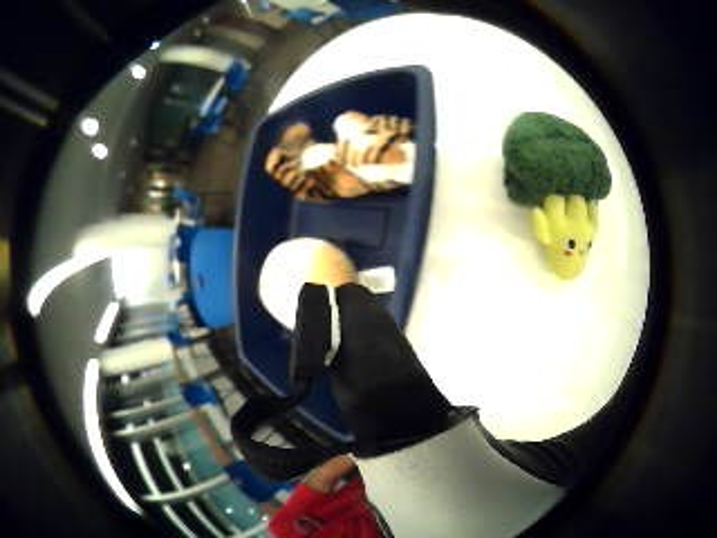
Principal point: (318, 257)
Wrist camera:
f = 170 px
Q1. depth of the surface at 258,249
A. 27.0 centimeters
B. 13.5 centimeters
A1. A.

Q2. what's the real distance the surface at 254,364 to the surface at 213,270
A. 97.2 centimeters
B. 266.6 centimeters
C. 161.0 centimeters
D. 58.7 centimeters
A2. D.

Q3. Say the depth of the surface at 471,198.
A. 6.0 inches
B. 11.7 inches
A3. A.

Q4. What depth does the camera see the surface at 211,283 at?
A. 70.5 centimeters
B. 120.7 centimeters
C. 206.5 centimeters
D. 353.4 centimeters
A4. A.

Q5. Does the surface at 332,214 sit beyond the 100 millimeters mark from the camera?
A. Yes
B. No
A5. A.

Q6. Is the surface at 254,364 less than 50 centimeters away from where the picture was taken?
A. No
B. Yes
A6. B.

